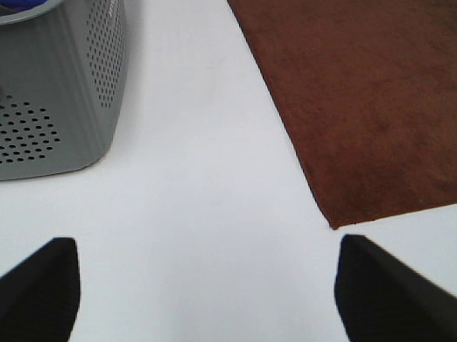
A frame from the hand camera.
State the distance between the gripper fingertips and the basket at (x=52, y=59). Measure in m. ~0.276 m
